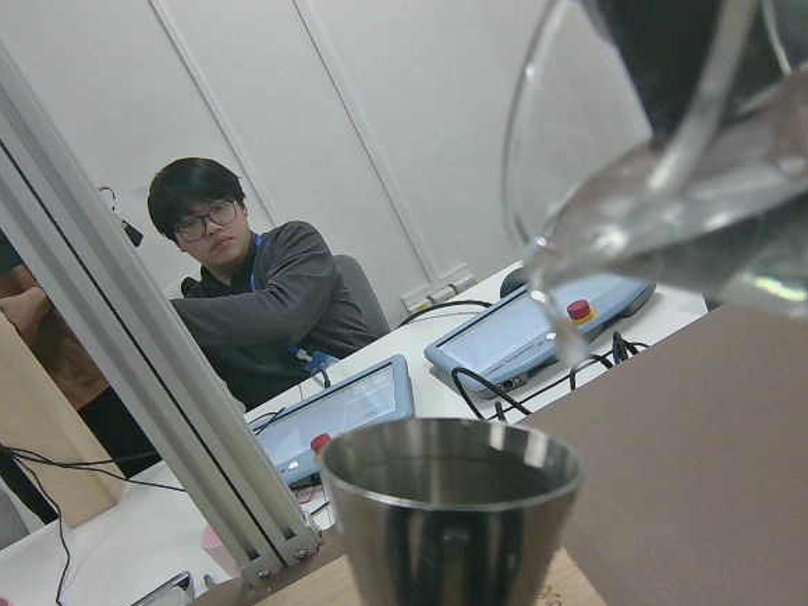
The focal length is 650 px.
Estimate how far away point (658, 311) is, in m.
0.833
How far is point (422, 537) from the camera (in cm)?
13.4
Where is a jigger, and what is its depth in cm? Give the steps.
Pixel: (452, 530)
Edge pixels: (343, 543), (559, 543)
Size in the image = 559 - 343 = 216 px
Physical size ≈ 4.8 cm
Distance from the camera = focal length * physical size / size in the image = 650 * 4.8 / 216 = 14.4 cm
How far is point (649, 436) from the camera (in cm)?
47.2
